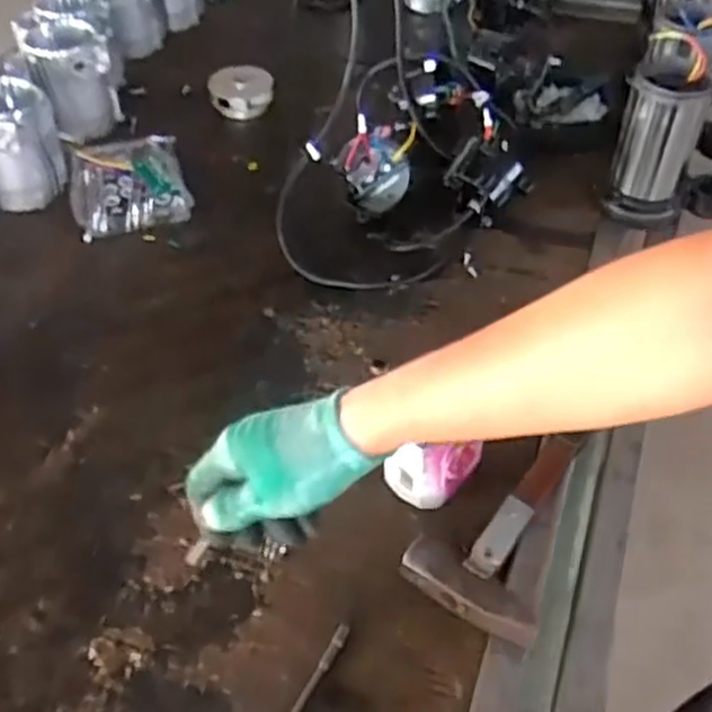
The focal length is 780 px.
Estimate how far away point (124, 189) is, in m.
1.024
